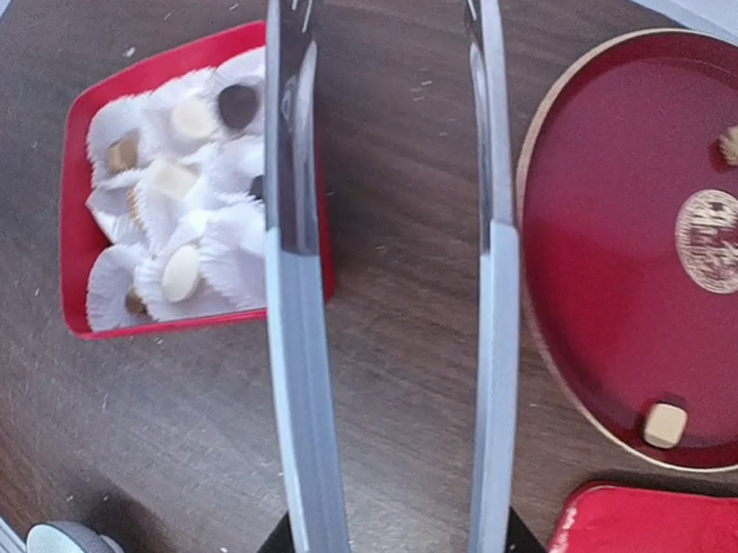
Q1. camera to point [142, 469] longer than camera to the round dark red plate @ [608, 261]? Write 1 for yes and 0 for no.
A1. 1

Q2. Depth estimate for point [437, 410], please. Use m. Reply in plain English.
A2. The depth is 0.26 m.

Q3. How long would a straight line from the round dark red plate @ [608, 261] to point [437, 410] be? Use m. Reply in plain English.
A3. ~0.14 m

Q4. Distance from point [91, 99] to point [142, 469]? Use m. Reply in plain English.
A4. Somewhere around 0.29 m.

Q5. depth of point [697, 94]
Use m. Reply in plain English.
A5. Close to 0.24 m.

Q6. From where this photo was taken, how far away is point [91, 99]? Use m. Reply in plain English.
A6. Approximately 0.27 m.

